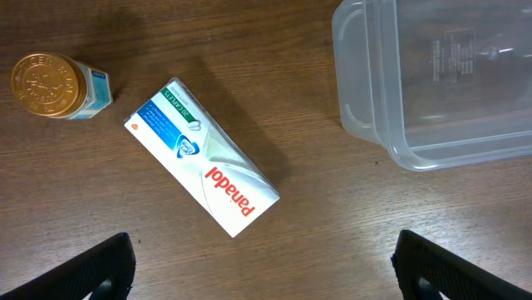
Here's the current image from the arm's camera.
**Question:** In the wrist camera's image, what's the vertical gap between the gold lid and the gripper's pointing direction?
**Answer:** up: 3.6 centimeters

**Question:** Is the white cardboard Panadol box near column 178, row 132 leftwards compared to the claw? Answer yes or no.
**Answer:** yes

**Question:** Along the approach axis only, how far from the fingertips to the gold lid?
**Answer:** 9.4 centimeters

**Question:** Which way, and how far, should the hand shift sideways to be centered on the gold lid?
**Answer:** left: 13.3 centimeters

**Question:** Would the gripper still be short of the white cardboard Panadol box after advancing 5 centimeters in the direction it points? Answer yes or no.
**Answer:** yes

